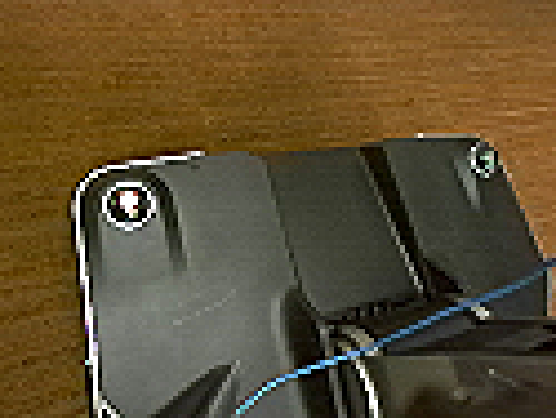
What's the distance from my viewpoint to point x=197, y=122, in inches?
About 26.8 inches.
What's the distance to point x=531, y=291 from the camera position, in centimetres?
About 58.7 centimetres.
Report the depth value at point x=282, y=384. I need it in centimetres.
About 42.7 centimetres.
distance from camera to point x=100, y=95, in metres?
About 0.745 metres.
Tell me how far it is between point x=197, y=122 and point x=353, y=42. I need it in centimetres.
About 42.7 centimetres.
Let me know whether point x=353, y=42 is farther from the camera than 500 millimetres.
Yes.
